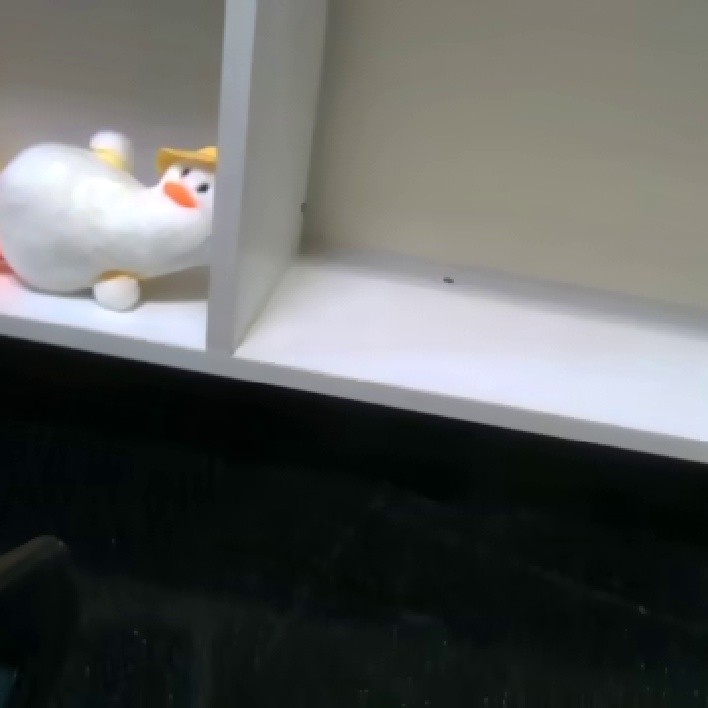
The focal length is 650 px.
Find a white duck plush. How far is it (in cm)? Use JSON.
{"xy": [95, 233], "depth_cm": 31.4}
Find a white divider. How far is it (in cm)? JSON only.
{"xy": [274, 28], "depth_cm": 28.1}
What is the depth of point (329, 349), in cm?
33.5
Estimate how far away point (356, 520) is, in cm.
35.3
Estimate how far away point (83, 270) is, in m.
0.326
